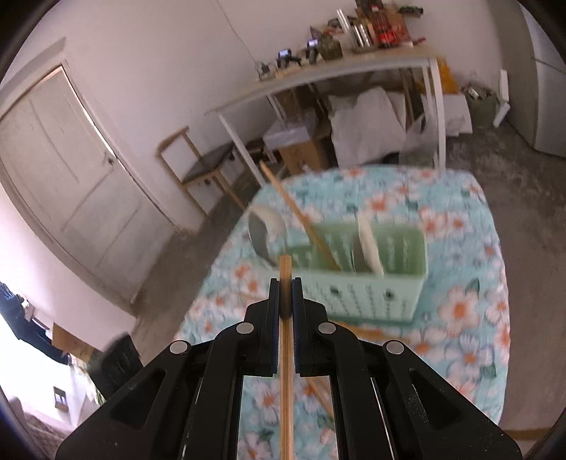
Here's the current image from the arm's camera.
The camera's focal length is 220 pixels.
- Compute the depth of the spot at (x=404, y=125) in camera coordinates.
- 112 cm.
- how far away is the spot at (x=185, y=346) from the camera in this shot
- 6 cm.
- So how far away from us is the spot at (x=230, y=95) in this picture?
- 171 cm.
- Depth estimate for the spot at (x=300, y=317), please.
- 8 cm.
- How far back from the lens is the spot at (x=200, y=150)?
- 156 cm.
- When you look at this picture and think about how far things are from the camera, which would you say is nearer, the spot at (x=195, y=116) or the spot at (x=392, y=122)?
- The spot at (x=392, y=122).
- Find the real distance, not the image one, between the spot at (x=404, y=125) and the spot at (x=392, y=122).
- 9 cm.
